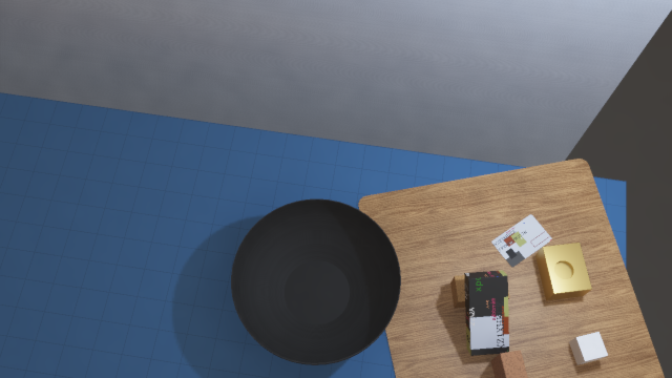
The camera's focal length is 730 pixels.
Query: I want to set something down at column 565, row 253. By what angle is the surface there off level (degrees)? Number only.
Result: 0
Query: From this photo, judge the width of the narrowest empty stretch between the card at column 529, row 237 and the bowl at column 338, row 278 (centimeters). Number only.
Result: 18.5
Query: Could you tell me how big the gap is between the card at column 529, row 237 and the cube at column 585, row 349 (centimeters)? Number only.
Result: 14.2
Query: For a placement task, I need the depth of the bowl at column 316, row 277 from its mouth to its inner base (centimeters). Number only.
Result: 8.4
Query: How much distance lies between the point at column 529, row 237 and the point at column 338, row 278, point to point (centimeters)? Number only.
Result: 32.2
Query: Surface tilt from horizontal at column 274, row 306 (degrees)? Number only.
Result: 27
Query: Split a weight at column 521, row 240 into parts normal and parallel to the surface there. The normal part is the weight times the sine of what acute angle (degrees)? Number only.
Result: 90
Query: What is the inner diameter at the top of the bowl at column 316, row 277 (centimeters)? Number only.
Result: 24.9
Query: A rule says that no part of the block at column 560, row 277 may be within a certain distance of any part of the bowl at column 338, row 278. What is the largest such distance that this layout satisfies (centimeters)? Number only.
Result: 23.6
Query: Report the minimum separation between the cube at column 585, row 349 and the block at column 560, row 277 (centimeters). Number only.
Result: 6.4
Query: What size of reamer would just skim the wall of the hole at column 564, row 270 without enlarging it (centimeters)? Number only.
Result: 3.0
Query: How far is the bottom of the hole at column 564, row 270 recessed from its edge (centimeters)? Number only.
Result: 1.0
